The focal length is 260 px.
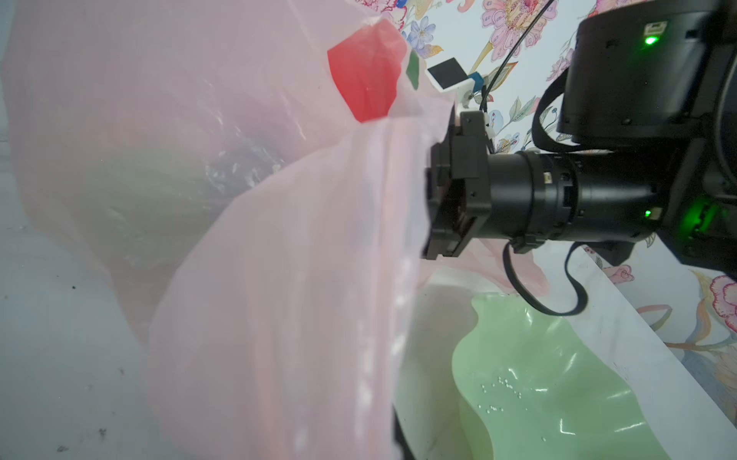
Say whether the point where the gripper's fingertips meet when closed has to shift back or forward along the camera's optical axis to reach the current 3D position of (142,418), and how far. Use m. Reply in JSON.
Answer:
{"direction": "forward", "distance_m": 0.045}

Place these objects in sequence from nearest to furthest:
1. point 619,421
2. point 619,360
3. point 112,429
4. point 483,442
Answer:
point 112,429
point 483,442
point 619,421
point 619,360

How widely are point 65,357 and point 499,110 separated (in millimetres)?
747

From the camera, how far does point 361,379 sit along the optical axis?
7.8 cm

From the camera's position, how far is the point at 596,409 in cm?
25.2

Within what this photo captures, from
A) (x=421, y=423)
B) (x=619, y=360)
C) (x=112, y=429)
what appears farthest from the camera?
(x=619, y=360)

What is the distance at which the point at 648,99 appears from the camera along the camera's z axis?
0.129 meters

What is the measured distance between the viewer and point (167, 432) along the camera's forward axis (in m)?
0.140

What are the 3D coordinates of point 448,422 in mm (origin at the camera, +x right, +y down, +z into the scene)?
(70, 156, 216)

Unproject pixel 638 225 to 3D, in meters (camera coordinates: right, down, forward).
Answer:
(0.161, 0.001, 0.152)

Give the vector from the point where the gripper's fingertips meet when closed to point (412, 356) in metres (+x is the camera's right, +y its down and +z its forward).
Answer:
(0.044, 0.064, 0.145)

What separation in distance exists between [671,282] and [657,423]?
15.82 inches

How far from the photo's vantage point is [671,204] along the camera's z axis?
0.145 meters

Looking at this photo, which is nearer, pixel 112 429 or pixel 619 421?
pixel 112 429

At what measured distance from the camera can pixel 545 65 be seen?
1.829 feet

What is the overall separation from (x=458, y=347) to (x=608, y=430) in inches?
7.66

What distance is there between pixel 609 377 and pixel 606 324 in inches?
11.33

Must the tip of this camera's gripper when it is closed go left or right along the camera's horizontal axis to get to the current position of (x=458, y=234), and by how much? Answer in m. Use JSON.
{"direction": "right", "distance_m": 0.060}

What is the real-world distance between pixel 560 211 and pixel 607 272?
0.759m

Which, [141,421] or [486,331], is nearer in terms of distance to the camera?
[141,421]

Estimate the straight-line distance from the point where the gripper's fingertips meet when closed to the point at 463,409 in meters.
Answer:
0.127

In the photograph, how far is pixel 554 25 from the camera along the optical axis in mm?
505

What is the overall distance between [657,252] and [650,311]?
0.131 metres

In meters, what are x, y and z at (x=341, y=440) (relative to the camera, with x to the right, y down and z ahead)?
(-0.006, 0.048, 0.061)

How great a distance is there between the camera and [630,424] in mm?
238

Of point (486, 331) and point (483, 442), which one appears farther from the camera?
point (486, 331)

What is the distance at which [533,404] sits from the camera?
0.265 m
